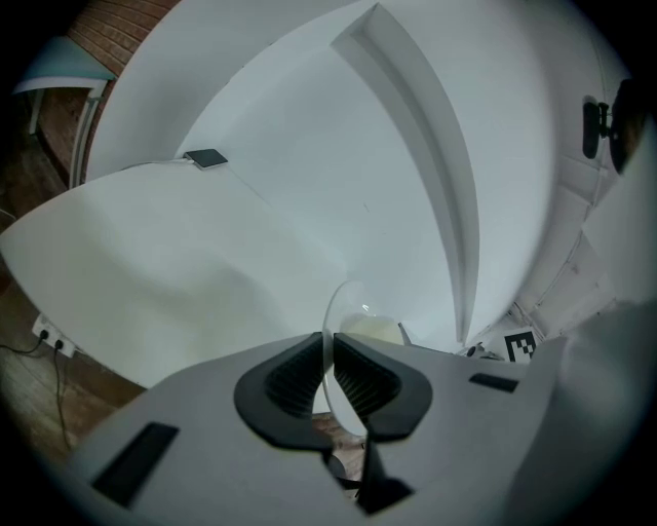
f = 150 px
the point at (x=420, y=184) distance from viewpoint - 59.9cm
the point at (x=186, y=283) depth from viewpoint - 16.5cm
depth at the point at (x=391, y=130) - 46.0cm
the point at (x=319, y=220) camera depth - 63.7cm
